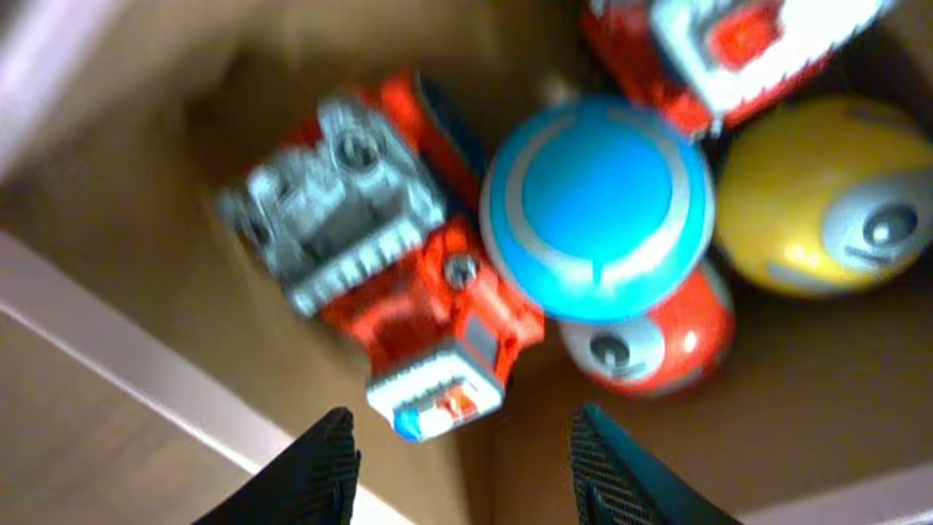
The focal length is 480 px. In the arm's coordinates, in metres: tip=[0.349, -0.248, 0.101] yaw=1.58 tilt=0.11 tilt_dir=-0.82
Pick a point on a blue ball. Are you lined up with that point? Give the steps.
Blue ball: at (598, 203)
Going straight down, the gripper lands at: (477, 310)
Error right in the picture ~ 0.026 m
Error up in the picture ~ 0.037 m
Picture right, in the arm's axes = (cos(yaw), sin(yaw)) = (cos(1.58), sin(1.58)) = (-0.009, 1.000)
Picture up, in the arm's axes = (-sin(yaw), cos(yaw)) = (-1.000, -0.009)
Move = error right * picture right + error up * picture up = 0.026 * (-0.009, 1.000) + 0.037 * (-1.000, -0.009) = (-0.037, 0.026) m
Target = tip + move = (0.349, -0.248) + (-0.037, 0.026) = (0.312, -0.222) m
Distance to move = sqrt((-0.037)**2 + 0.026**2) = 0.045 m
Lined up (within 0.02 m)? 0.045 >= 0.02, so no
